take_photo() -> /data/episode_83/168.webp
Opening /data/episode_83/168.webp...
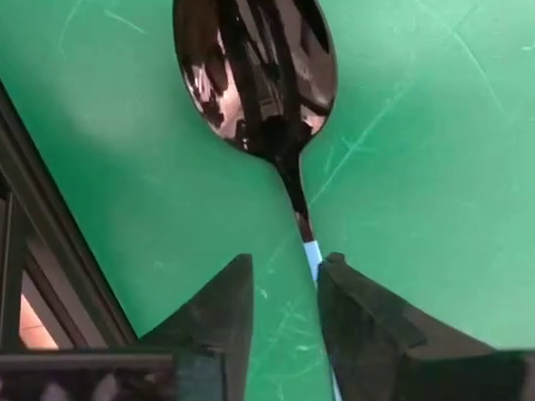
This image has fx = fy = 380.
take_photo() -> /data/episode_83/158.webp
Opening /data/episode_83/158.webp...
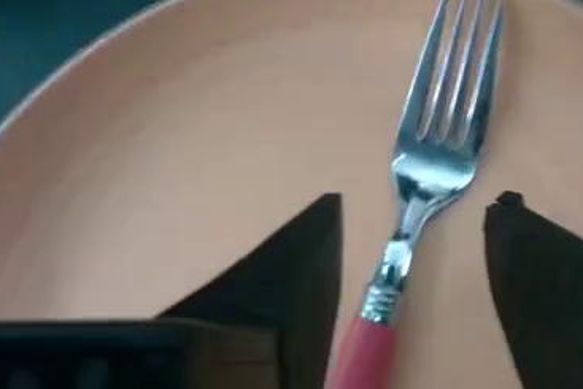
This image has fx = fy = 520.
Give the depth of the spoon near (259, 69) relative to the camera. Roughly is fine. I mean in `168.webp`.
0.14 meters
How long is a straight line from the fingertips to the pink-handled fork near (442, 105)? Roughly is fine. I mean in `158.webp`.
0.07 meters
